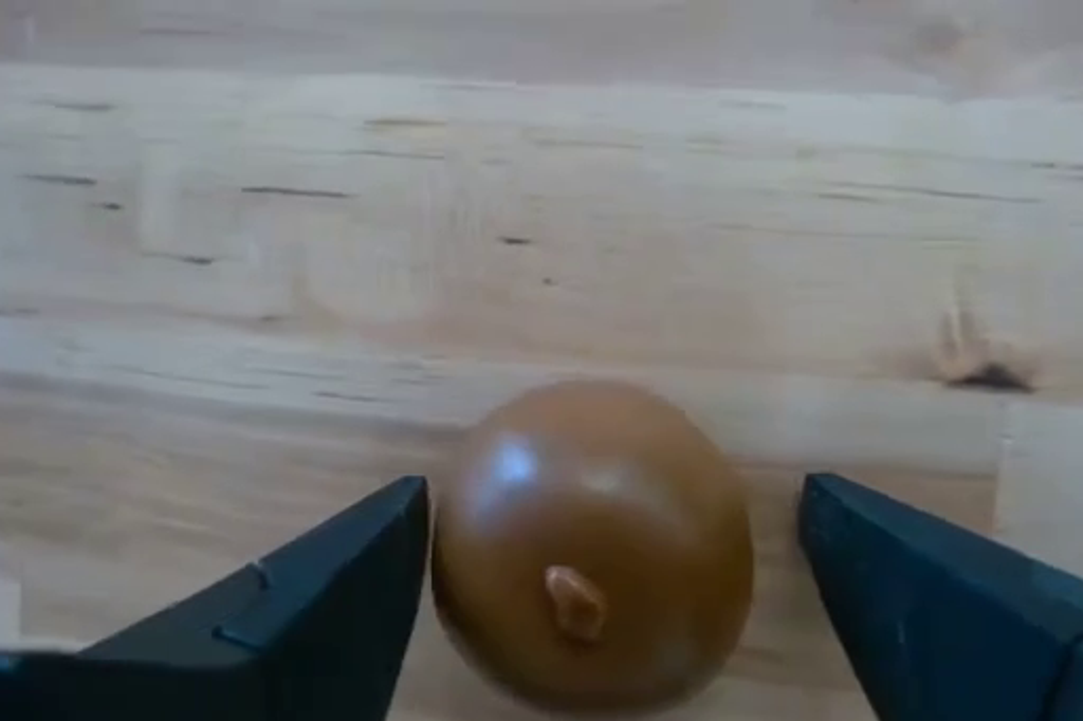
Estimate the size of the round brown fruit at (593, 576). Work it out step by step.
Physical size ≈ 4.5 cm
Opposite edges: (593, 381), (593, 715)
Size in the image = 715 - 381 = 334 px
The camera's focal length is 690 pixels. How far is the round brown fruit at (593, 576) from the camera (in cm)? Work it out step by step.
Depth = focal length × physical size / size in the image = 690 × 4.5 / 334 = 9.3 cm
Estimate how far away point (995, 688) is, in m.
0.066
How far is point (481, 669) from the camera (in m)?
0.092
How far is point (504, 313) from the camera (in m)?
0.112
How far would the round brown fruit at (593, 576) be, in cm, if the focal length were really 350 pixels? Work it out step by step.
Depth = focal length × physical size / size in the image = 350 × 4.5 / 334 = 4.7 cm
